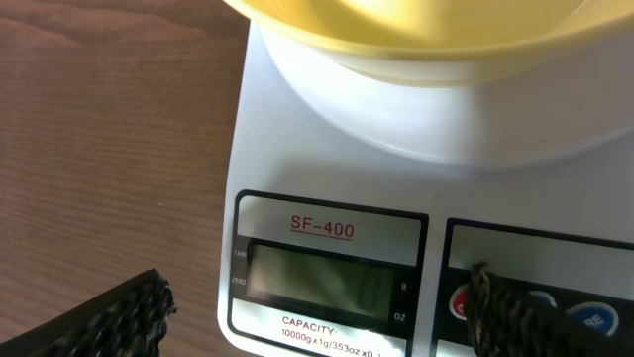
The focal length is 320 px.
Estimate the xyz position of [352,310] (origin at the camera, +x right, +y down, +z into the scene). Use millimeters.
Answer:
(11, 45, 109)

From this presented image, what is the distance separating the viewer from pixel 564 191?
0.091 m

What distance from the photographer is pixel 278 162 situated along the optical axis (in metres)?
0.116

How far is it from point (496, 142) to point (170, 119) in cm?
14.1

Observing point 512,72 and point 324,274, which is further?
point 324,274

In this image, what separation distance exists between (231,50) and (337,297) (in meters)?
0.119

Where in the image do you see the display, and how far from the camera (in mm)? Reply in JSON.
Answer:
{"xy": [317, 276], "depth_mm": 112}

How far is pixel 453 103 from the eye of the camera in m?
0.091

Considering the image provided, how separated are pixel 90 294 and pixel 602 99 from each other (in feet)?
0.724

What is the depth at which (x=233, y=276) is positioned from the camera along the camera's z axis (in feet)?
0.399

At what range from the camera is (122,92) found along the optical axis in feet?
0.548

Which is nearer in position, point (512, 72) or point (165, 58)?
point (512, 72)

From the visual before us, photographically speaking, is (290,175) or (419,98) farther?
(290,175)

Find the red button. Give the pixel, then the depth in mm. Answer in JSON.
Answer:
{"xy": [458, 303], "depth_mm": 100}

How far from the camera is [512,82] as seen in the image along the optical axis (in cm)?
8.6

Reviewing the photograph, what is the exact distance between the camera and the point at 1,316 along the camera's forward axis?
17.7cm

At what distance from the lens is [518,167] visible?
9.4 centimetres

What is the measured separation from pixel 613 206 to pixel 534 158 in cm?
2.4

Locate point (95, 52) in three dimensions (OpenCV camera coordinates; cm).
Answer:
(-12.4, -7.0, 17.5)
